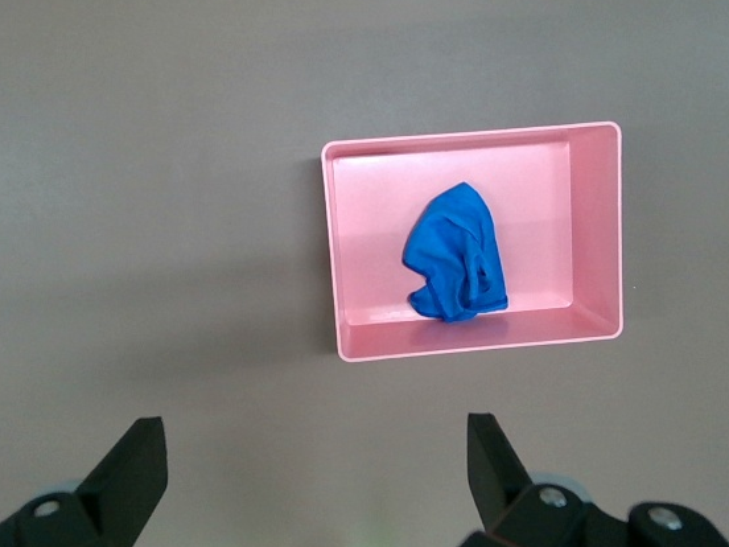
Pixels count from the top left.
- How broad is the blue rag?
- 0.11 metres
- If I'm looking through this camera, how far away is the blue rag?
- 0.62 metres
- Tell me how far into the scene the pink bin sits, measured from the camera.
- 0.65 metres
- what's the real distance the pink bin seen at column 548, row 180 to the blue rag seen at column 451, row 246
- 0.16 metres
